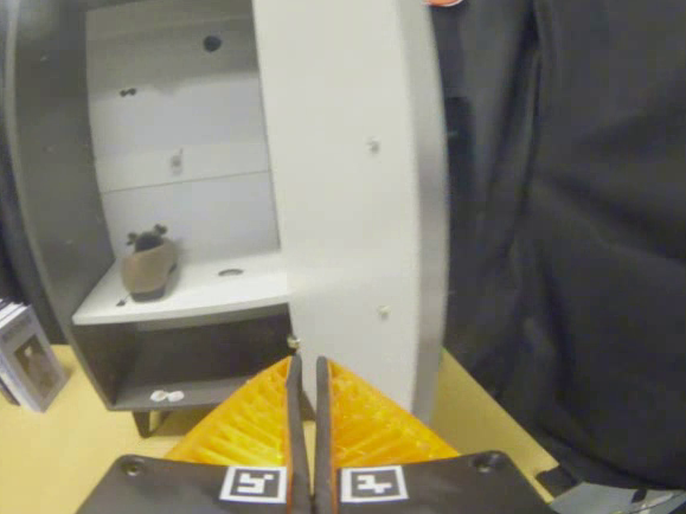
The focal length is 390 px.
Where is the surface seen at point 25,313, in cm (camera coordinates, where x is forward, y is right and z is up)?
(25.4, -27.4, -6.9)

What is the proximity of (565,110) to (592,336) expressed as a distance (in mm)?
271

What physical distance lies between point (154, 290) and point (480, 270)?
0.353 metres

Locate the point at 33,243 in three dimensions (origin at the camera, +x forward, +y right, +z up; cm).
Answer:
(16.1, -16.5, 0.2)

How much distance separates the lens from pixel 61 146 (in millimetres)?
193

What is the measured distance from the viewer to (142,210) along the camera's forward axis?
282 millimetres

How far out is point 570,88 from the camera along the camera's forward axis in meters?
0.307

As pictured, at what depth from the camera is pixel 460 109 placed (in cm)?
36.1

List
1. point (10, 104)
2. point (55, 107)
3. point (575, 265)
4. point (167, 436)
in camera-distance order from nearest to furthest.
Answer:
point (10, 104) < point (55, 107) < point (167, 436) < point (575, 265)

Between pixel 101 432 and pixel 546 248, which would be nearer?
pixel 101 432

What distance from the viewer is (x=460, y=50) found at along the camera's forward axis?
1.099 ft

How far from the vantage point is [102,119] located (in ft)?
0.798

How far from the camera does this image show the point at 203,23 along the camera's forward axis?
0.785 feet

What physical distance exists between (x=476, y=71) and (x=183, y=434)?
467mm

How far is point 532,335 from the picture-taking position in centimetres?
43.6

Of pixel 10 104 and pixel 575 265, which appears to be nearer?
pixel 10 104

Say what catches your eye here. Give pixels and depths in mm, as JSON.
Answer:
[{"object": "brown shoe", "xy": [149, 263], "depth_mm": 213}, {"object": "shoe cabinet", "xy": [51, 156], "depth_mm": 182}]

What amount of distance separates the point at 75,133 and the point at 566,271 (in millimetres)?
473
